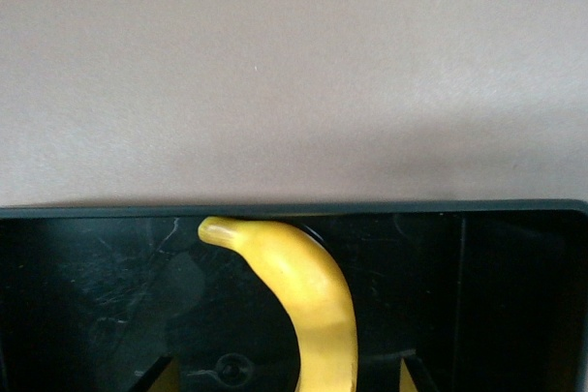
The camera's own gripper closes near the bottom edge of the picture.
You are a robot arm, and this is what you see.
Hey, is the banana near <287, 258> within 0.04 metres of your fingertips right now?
nope

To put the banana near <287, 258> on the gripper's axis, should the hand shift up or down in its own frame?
up

